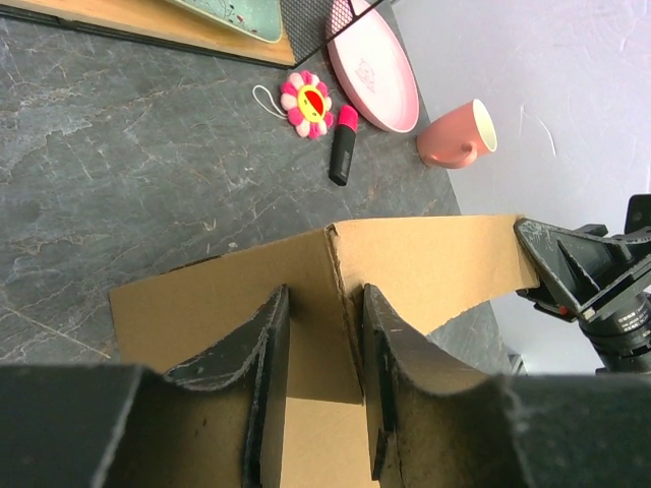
Right or left: which way to slide the gripper toward the pink marker?

right

Is the gripper lined up with the box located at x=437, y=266 to within 2 cm?

no

Question for the scene: gripper goes 20 cm ahead in its facing direction — is the pink marker still beyond it?

yes

How far forward of the tool tip is the box, along the tool axis? A rough figure will do.

3 cm

